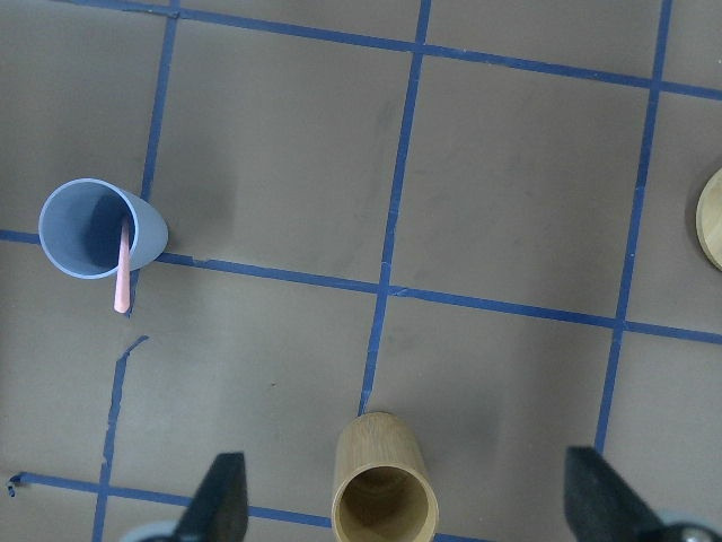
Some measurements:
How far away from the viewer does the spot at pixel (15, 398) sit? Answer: Around 521 millimeters.
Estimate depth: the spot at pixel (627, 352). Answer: Maybe 518 millimeters.
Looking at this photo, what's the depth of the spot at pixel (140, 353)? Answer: It's 519 millimeters away.
